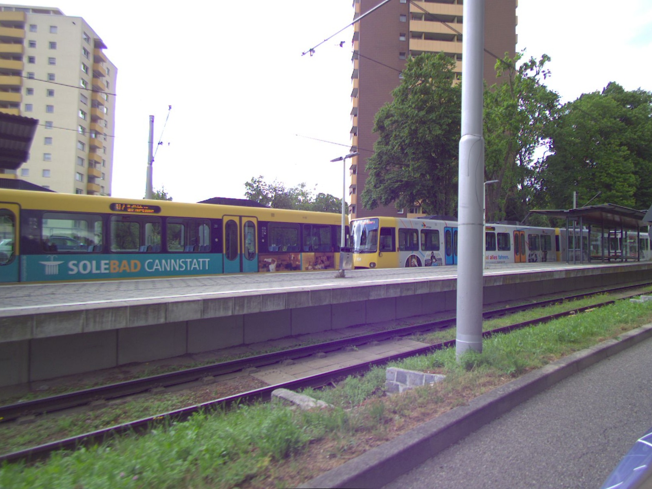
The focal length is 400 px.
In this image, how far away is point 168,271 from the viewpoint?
13.2 m

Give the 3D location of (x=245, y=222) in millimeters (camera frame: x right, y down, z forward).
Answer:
(-3015, -783, 15092)

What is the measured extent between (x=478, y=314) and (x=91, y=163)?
8527cm

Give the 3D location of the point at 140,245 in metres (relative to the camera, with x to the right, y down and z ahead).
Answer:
(-6.89, 0.05, 15.01)

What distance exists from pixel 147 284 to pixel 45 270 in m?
3.21

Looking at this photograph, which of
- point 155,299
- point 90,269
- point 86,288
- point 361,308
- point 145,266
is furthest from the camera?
point 145,266

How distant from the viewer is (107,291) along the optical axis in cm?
862

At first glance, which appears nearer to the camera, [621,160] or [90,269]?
[90,269]

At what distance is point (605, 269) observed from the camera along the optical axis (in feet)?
65.6

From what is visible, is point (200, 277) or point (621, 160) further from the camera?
point (621, 160)

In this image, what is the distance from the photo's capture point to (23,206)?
1089 centimetres

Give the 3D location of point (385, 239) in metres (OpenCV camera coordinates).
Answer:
(2.92, -0.25, 19.84)

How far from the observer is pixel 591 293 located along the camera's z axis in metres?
17.0

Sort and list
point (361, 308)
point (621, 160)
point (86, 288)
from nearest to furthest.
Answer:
point (86, 288), point (361, 308), point (621, 160)

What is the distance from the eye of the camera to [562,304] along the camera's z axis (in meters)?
13.9

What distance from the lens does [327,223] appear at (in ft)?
57.6

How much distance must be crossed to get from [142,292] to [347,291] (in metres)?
4.37

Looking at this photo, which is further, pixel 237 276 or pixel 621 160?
pixel 621 160

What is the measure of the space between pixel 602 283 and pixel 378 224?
12650mm

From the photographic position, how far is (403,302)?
1164 cm

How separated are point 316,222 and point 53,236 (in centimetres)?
931

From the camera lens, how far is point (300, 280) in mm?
11233

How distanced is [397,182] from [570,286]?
14493mm
